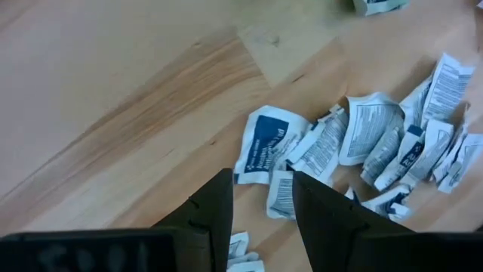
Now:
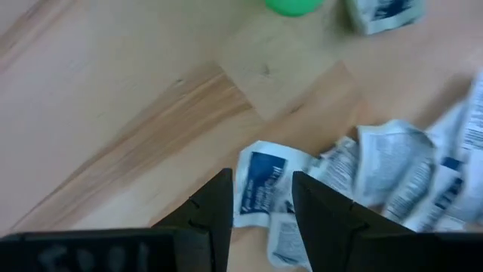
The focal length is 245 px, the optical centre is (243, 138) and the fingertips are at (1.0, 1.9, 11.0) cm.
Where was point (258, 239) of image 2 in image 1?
[258, 194]
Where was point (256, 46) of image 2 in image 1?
[269, 17]
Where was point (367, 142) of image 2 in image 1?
[354, 111]
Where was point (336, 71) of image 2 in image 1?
[333, 46]
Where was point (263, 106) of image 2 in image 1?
[271, 74]
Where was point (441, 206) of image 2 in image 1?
[405, 165]
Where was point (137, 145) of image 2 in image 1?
[155, 103]
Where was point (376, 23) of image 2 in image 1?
[370, 5]
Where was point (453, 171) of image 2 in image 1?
[417, 137]
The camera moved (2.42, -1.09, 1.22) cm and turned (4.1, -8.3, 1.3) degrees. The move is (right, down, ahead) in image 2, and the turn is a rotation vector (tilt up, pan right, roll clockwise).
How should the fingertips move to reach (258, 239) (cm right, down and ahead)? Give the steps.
Same point in image 1: (258, 194)
Lens distortion: small
With the camera's turn undone = (258, 194) rotated by (-4.1, 8.3, -1.3) degrees = (296, 213)
Disparity in x = 296 - 258 = 38 px
Pixels from centre = 296 - 243 = 53 px
Depth = (focal length · move right - pixels from centre · move ahead) / disparity = (245 · 2.42 - 53 · 1.22) / 38 = (592.9 - 64.66) / 38 = 528.24 / 38 = 13.9 cm
Right of the camera = (x - centre x) · depth / focal length = (258 - 243) · 13.9 / 245 = 0.9 cm
Down from the camera = (y - centre y) · depth / focal length = (239 - 138) · 13.9 / 245 = 5.7 cm
Offset = (right, down, depth) - fingertips = (0.9, 5.7, 13.9) - (1.0, 1.9, 11.0) = (-0.1, 3.8, 2.9) cm
Would closing now pinch that exact spot? no
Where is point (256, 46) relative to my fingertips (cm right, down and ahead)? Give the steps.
Same point in image 1: (269, 17)
Lens distortion: small
With the camera's turn undone = (269, 17) rotated by (-4.1, 8.3, -1.3) degrees = (302, 34)
Disparity in x = 302 - 256 = 46 px
Pixels from centre = 302 - 243 = 59 px
Depth = (focal length · move right - pixels from centre · move ahead) / disparity = (245 · 2.42 - 59 · 1.22) / 46 = (592.9 - 71.98) / 46 = 520.92 / 46 = 11.3 cm
Right of the camera = (x - centre x) · depth / focal length = (256 - 243) · 11.3 / 245 = 0.6 cm
Down from the camera = (y - centre y) · depth / focal length = (46 - 138) · 11.3 / 245 = -4.2 cm
Offset = (right, down, depth) - fingertips = (0.6, -4.2, 11.3) - (1.0, 1.9, 11.0) = (-0.4, -6.1, 0.3) cm
Would closing now pinch that exact spot? no
